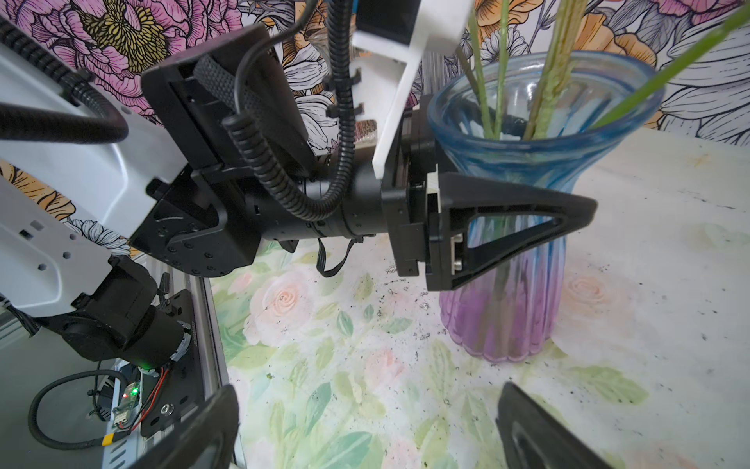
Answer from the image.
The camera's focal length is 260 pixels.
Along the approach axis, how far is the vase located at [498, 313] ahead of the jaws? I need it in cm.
Estimated 10.8cm.
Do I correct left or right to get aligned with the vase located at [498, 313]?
Right.
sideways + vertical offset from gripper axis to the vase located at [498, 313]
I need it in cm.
It's 11.0cm to the right and 5.5cm down in the gripper's frame.
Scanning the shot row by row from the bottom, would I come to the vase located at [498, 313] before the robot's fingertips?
No.
